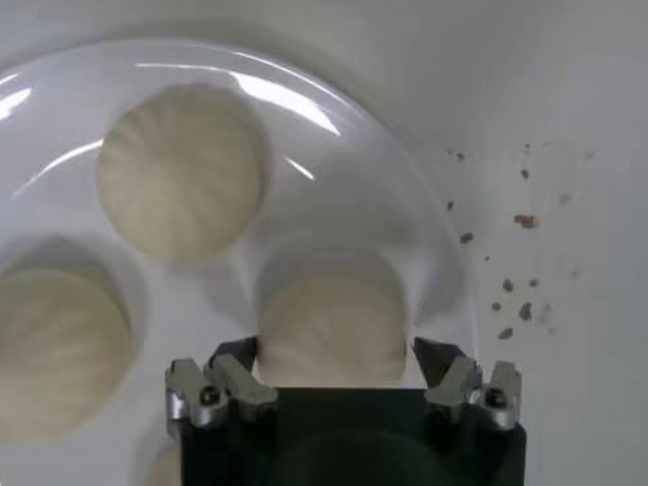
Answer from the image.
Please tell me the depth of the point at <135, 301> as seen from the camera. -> Estimated at 23.1 cm.
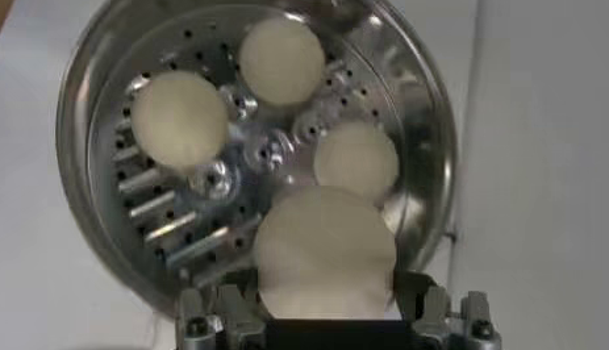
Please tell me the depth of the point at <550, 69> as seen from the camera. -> Estimated at 52.2 cm.
